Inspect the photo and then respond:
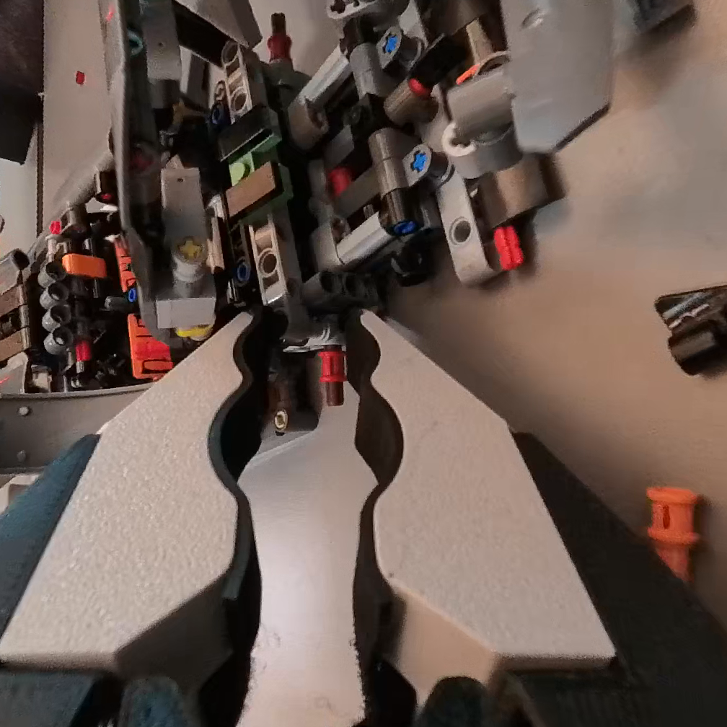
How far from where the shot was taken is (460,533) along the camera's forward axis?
0.078m

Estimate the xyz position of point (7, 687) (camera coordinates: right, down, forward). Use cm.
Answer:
(-3.7, 3.4, 5.6)

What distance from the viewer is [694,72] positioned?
0.109 metres

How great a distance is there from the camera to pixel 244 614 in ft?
0.238

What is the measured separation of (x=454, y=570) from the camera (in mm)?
72

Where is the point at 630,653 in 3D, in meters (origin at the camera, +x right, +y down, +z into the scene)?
(0.028, 0.032, 0.065)

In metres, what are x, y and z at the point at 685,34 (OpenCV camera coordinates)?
(0.056, -0.057, 0.110)

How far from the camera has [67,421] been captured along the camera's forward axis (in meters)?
0.158

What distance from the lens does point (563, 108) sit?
8.4cm

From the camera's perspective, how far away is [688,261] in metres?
0.108

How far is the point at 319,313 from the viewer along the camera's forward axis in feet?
0.474

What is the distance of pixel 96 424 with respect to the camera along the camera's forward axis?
6.18 inches
